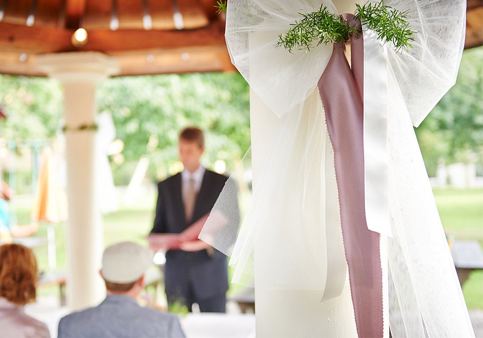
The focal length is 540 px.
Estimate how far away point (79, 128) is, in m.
5.16
